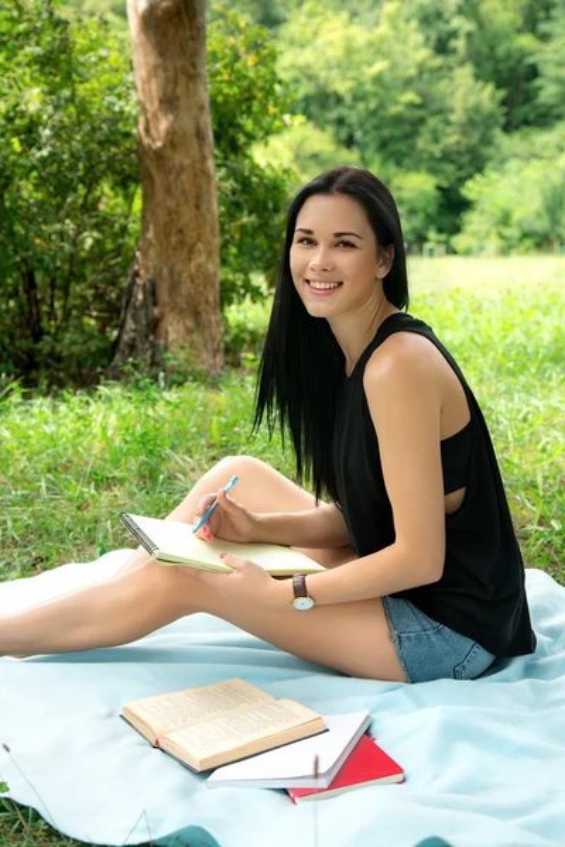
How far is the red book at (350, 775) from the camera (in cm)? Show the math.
Endpoints: (287, 792), (402, 768)
Real span ≈ 23.6 cm
Span in the image = √((402 - 287)² + (792 - 768)²) = 117 px
Focal length ≈ 1060 px
Distance from the camera = focal length × real span / span in the image = 1060 × 23.6 / 117 = 213.8 cm
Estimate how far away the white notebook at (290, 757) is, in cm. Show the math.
Endpoints: (213, 786), (366, 711)
Real span ≈ 34.2 cm
Span in the image = √((366 - 213)² + (786 - 711)²) = 170 px
Distance from the camera = focal length × real span / span in the image = 1060 × 34.2 / 170 = 213.2 cm
